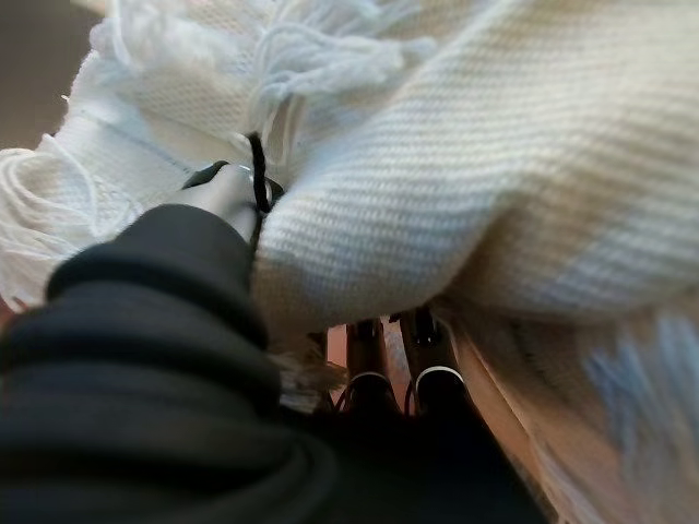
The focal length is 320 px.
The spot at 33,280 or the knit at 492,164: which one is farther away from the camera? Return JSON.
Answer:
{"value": "spot at 33,280"}
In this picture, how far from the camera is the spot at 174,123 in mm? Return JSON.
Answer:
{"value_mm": 115}
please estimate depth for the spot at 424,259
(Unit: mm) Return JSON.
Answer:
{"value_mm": 68}
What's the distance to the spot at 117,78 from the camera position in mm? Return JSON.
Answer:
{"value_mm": 118}
